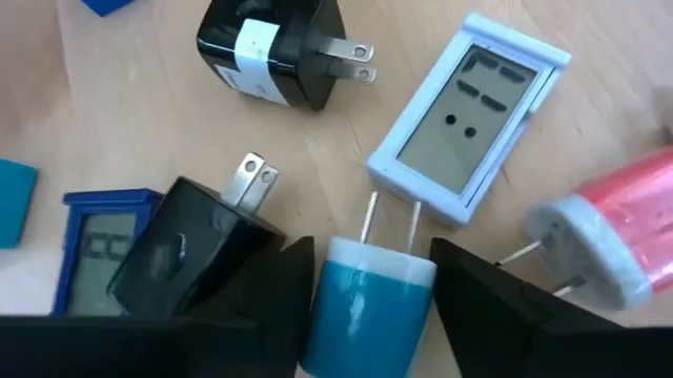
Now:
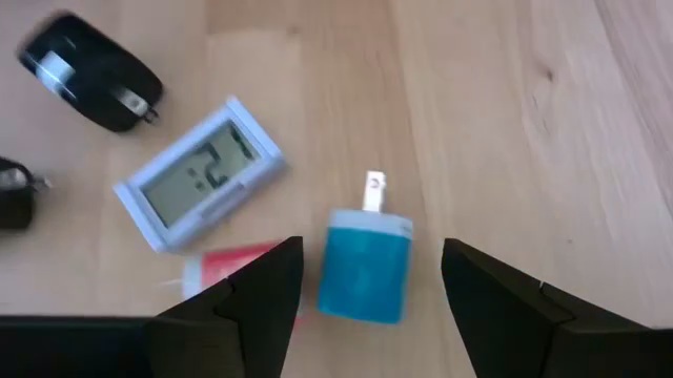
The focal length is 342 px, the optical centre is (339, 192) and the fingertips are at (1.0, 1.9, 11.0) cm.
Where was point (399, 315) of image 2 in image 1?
out of view
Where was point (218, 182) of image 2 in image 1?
[498, 119]
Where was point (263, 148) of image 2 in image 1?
[541, 59]
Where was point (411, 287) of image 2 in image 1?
out of view
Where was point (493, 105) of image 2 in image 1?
out of view
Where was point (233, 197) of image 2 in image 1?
[515, 135]
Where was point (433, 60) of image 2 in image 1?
out of view
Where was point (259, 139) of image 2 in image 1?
[532, 50]
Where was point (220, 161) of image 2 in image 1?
[481, 96]
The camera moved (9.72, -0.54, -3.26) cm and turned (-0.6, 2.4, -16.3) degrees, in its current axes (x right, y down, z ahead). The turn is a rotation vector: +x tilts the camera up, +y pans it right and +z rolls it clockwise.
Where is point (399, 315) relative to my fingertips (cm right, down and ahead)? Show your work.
Match in image 1: out of view, so can't triangulate
Depth by eye: about 12.3 cm
Right of the camera = (x - centre x) * depth / focal length = (399 - 339) * 12.3 / 342 = 2.2 cm
Down from the camera = (y - centre y) * depth / focal length = (315 - 192) * 12.3 / 342 = 4.4 cm
Offset = (right, down, depth) - fingertips = (2.2, 4.4, 12.3) - (1.0, 1.9, 11.0) = (1.2, 2.5, 1.3) cm
Would the fingertips close on that exact spot? no
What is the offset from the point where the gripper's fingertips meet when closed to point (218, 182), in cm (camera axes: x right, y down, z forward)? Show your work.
Match in image 1: (498, 119)
Lens distortion: small
Corrected for the turn = (498, 119) rotated by (0.6, -2.4, 16.3) degrees = (496, 162)
Disparity in x = 496 - 218 = 278 px
Pixels from centre = 496 - 339 = 157 px
Depth = (focal length * move right - pixels from centre * move ahead) / disparity = (342 * 9.72 - 157 * (-3.26)) / 278 = (3324.24 - (-511.82)) / 278 = 3836.06 / 278 = 13.8 cm
Right of the camera = (x - centre x) * depth / focal length = (218 - 339) * 13.8 / 342 = -4.9 cm
Down from the camera = (y - centre y) * depth / focal length = (182 - 192) * 13.8 / 342 = -0.4 cm
Offset = (right, down, depth) - fingertips = (-4.9, -0.4, 13.8) - (1.0, 1.9, 11.0) = (-5.9, -2.3, 2.8) cm
Would the fingertips close on that exact spot? no
